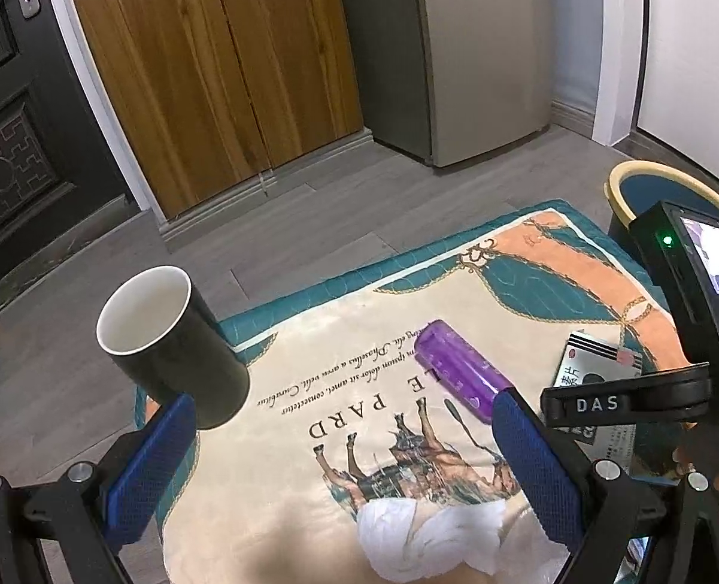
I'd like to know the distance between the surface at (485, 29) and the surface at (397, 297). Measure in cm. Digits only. 77.5
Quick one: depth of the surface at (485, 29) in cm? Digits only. 68.5
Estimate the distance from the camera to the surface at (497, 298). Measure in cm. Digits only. 32.8
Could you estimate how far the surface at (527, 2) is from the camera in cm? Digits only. 69.1
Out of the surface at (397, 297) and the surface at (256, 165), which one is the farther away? surface at (256, 165)
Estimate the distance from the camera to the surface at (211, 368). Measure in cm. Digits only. 24.6
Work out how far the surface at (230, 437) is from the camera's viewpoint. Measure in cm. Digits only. 26.6
